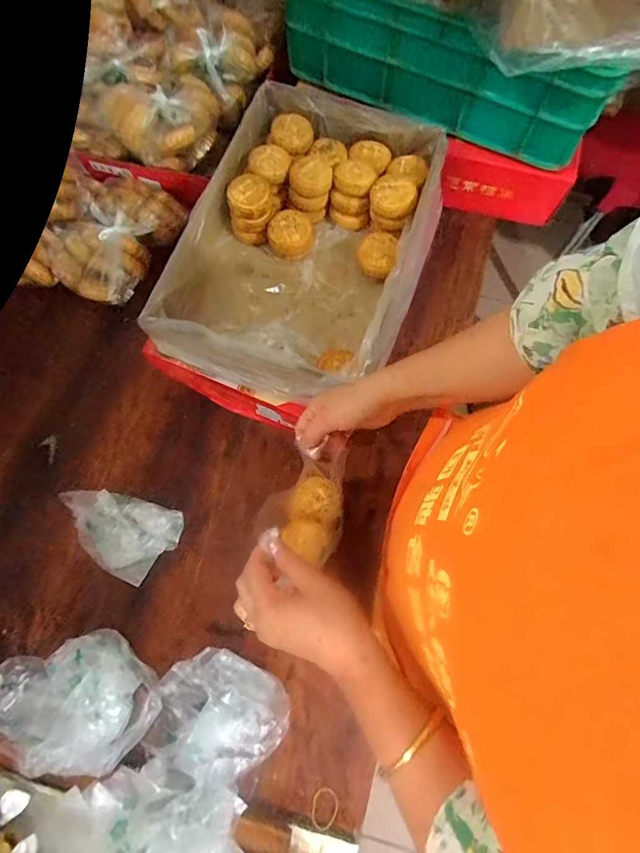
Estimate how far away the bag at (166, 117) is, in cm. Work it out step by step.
Endpoints: (99, 111), (222, 111)
Actual size: about 19.1 cm
Apparent size = 222 - 99 = 123 px
Focal length: about 430 px
Depth = focal length * actual size / apparent size = 430 * 19.1 / 123 = 66.8 cm
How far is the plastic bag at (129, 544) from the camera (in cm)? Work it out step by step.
Endpoints: (59, 494), (182, 532)
Actual size: about 19.2 cm
Apparent size = sqrt((182 - 59)^2 + (532 - 494)^2) = 129 px
Depth = focal length * actual size / apparent size = 430 * 19.2 / 129 = 64.0 cm
